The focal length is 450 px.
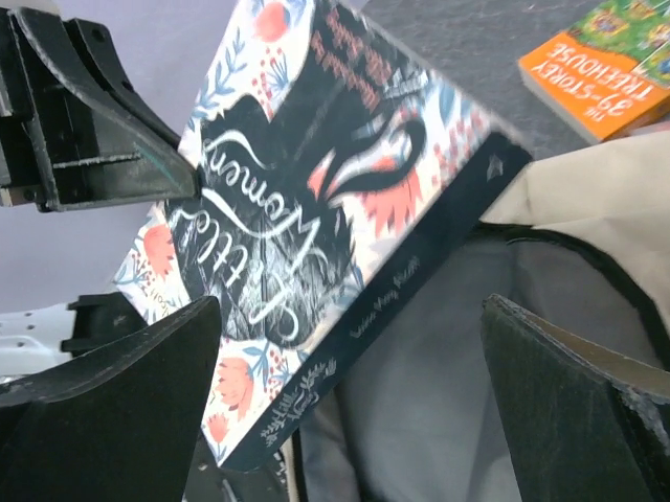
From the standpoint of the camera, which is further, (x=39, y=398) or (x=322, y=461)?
(x=322, y=461)

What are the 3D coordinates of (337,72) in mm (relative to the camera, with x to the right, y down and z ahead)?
(1, -67, 170)

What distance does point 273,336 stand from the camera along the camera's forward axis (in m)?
0.194

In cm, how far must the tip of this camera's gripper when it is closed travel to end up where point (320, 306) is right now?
3.1

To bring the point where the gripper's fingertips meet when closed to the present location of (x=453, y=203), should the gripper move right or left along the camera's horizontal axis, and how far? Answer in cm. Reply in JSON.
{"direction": "right", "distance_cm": 3.5}

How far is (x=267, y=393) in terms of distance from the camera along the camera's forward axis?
0.641 feet

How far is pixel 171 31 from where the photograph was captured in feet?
2.172

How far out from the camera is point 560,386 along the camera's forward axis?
9.0 cm

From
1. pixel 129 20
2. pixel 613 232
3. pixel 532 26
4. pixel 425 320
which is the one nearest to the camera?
pixel 613 232

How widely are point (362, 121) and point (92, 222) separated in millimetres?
695

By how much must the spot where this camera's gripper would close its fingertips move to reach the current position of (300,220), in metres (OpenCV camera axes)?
(-0.019, -0.030, 0.035)

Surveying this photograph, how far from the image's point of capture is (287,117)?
18.8 cm

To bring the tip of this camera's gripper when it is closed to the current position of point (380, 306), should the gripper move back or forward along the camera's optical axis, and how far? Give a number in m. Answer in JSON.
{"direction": "forward", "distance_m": 0.023}

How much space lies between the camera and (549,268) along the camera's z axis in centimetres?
28.9

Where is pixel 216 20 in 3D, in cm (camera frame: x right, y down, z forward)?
(-17.8, -34.8, 68.8)

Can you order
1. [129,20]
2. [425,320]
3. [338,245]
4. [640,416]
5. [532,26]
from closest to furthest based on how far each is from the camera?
[640,416], [338,245], [425,320], [532,26], [129,20]

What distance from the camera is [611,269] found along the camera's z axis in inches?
9.66

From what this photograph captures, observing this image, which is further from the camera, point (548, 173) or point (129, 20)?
point (129, 20)

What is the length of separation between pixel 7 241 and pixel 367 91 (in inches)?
28.23

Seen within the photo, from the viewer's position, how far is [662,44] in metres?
0.371

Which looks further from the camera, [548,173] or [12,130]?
[548,173]

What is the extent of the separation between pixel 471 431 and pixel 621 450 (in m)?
0.283

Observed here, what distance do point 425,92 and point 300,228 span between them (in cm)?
7.1

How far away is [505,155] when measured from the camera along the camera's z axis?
142 mm

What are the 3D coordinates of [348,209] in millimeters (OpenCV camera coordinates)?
(5, -15, 169)

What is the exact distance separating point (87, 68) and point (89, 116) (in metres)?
0.029

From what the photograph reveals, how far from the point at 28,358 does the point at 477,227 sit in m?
0.441
